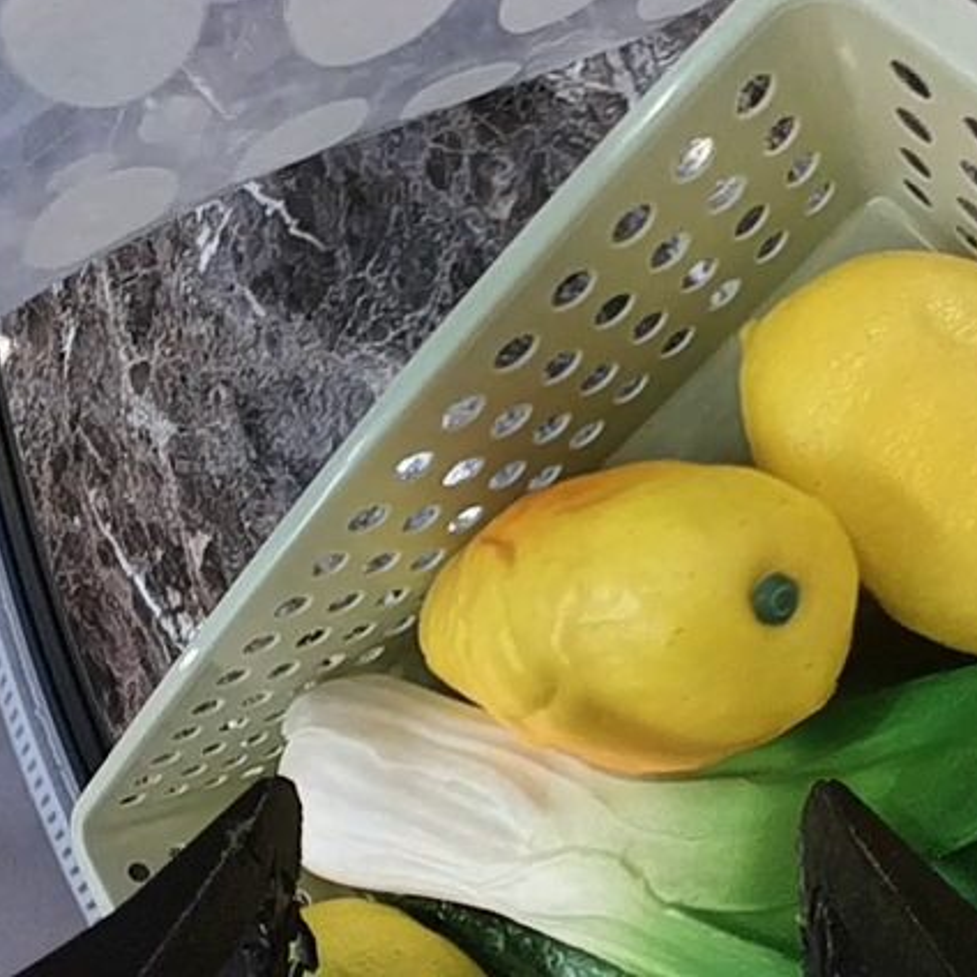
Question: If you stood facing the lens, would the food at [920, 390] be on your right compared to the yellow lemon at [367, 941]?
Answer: No.

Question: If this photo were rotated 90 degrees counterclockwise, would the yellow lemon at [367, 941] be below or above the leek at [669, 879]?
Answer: Below.

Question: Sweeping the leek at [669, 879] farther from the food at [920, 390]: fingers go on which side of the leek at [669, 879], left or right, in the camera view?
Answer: Right.

